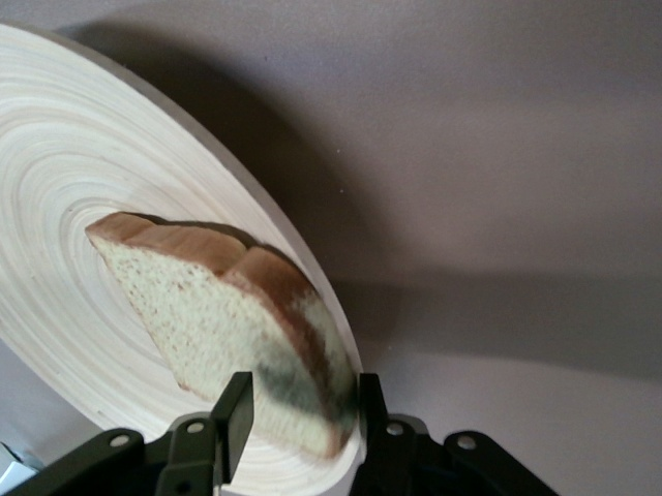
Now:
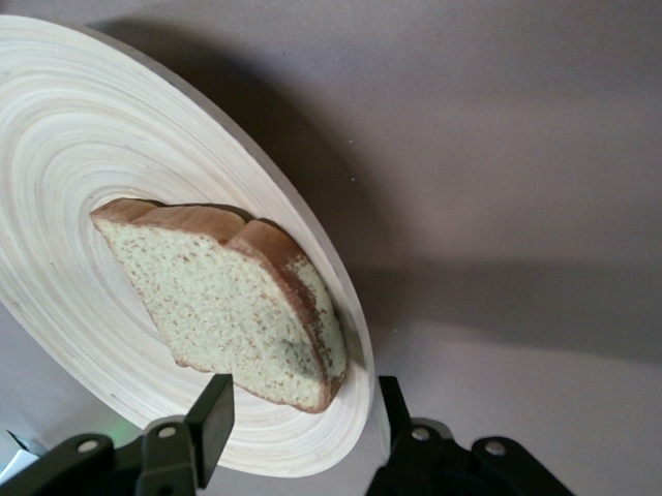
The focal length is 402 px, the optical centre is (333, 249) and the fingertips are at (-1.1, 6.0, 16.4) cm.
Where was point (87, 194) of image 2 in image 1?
[66, 206]
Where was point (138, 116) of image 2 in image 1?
[110, 126]
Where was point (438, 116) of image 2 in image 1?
[430, 123]
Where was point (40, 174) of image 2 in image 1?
[17, 185]
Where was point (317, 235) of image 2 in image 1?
[299, 252]
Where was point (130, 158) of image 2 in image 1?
[107, 170]
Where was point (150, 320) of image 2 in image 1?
[148, 341]
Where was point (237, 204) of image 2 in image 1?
[220, 219]
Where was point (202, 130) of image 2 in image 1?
[176, 141]
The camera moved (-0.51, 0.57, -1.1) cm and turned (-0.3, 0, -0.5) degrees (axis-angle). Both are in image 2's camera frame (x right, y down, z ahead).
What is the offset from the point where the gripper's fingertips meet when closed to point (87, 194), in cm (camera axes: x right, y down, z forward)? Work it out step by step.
Match in image 1: (66, 206)
Lens distortion: small
Corrected for the turn = (66, 206) rotated by (0.3, 0, 0.5) degrees = (66, 202)
Shift in x = 66 − 87 = -21 px
Pixels from centre = 66 − 333 = -267 px
Depth = (focal length × move right − pixels from centre × move ahead) ÷ shift = (402 × (-0.51) − (-267) × (-1.1)) ÷ (-21) = (-205.02 − 293.7) ÷ (-21) = -498.72 ÷ (-21) = 23.7 cm
Right of the camera ≈ -14.7 cm
Down from the camera ≈ -3.3 cm
From the fingertips = (right, down, depth) − fingertips = (-14.7, -3.3, 23.7) − (-1.1, 6.0, 16.4) = (-13.6, -9.3, 7.3) cm
Is that point where the fingertips would close? no
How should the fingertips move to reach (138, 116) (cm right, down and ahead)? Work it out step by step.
Match in image 1: (110, 126)
Lens distortion: small
Corrected for the turn = (110, 126) rotated by (0.3, 0, 0.5) degrees = (111, 122)
Shift in x = 111 − 138 = -27 px
Pixels from centre = 111 − 333 = -222 px
Depth = (focal length × move right − pixels from centre × move ahead) ÷ shift = (402 × (-0.51) − (-222) × (-1.1)) ÷ (-27) = (-205.02 − 244.2) ÷ (-27) = -449.22 ÷ (-27) = 16.6 cm
Right of the camera ≈ -8.2 cm
Down from the camera ≈ -5.6 cm
From the fingertips = (right, down, depth) − fingertips = (-8.2, -5.6, 16.6) − (-1.1, 6.0, 16.4) = (-7.1, -11.6, 0.2) cm
Is that point where the fingertips would close? no
